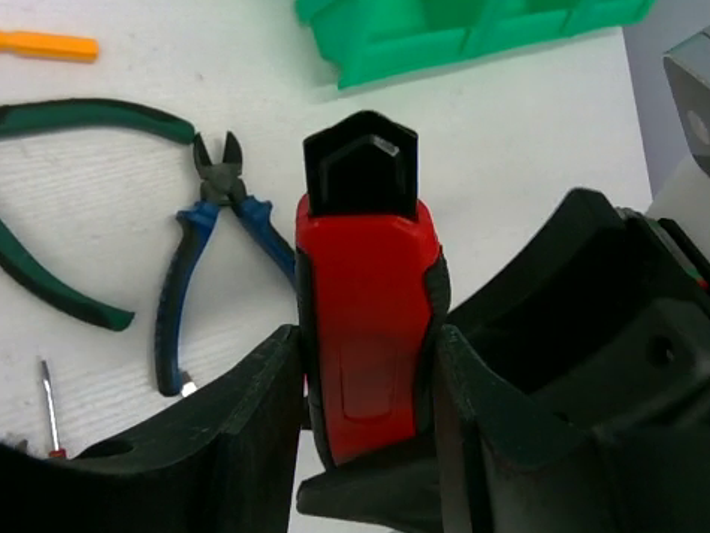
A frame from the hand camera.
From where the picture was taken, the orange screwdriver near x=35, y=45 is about 296 mm away.
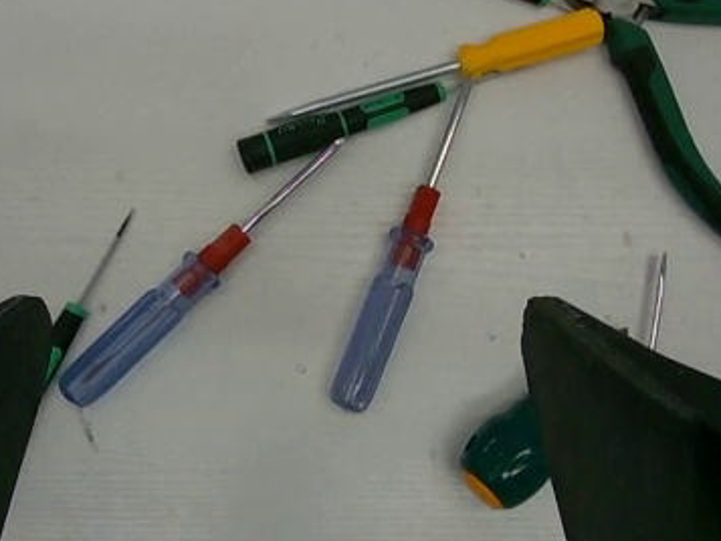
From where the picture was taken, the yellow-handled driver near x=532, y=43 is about 355 mm away.
